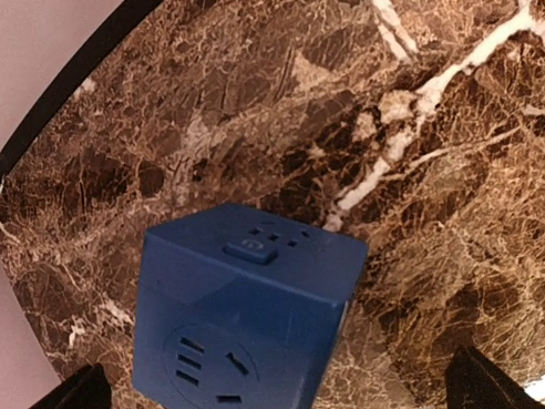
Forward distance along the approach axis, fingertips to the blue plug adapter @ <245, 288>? 1.1 cm ahead.
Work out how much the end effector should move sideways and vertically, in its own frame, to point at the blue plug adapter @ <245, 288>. Go 0.5 cm left and 2.7 cm up.
